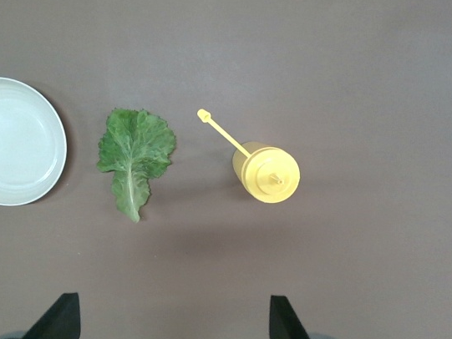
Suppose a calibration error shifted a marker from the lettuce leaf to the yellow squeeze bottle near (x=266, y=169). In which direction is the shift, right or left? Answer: right
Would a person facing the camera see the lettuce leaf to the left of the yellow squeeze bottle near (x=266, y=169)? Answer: no
